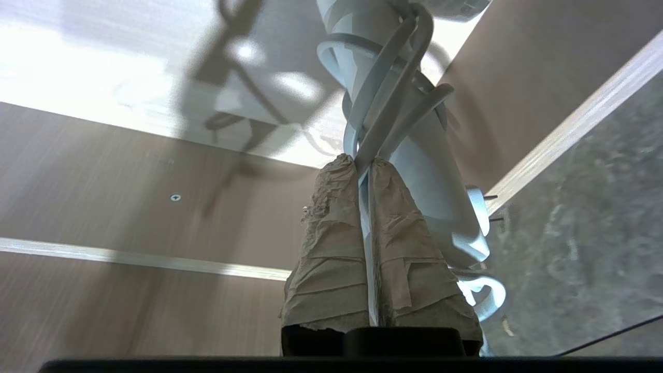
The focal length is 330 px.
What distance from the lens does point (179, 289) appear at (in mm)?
233

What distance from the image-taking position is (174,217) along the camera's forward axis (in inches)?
10.16

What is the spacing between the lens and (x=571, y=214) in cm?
26.6

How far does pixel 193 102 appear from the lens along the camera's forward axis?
27.9 cm

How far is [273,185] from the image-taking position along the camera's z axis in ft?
1.02

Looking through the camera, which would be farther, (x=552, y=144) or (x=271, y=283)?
(x=271, y=283)

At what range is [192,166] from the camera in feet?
0.96

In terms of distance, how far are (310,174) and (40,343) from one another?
0.23 m

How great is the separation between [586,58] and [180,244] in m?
0.27

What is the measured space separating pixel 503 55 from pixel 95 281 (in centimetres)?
30.3

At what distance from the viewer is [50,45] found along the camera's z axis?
0.23m

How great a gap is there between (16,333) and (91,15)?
7.88 inches

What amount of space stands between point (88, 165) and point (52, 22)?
0.10 meters

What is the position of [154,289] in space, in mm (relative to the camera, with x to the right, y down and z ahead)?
(-122, 73, 227)

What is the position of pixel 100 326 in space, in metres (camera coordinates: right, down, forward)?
(-0.142, 0.088, 0.202)

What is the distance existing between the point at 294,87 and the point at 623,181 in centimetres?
25.8

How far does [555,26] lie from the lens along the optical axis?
0.596ft

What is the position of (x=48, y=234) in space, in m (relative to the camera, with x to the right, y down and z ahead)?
(-0.189, 0.035, 0.221)

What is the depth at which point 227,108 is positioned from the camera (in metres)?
0.29

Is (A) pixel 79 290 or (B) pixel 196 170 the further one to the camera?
(B) pixel 196 170

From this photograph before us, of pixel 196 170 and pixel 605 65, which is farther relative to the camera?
pixel 196 170
